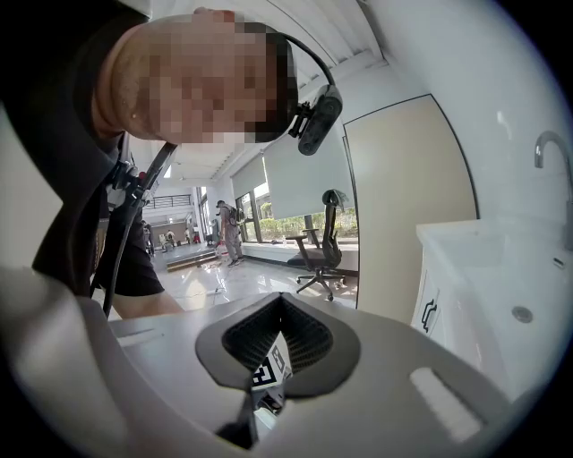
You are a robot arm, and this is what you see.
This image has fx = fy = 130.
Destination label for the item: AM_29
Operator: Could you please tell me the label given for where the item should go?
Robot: AM_29
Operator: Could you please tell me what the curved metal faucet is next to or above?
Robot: The white sink basin
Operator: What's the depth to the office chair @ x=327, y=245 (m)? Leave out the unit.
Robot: 1.48
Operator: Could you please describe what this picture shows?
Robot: A fisheye view of a bright room shows a person with a blurred face leaning in close on the left, with a dark office chair by the windows and a white sink cabinet on the right.
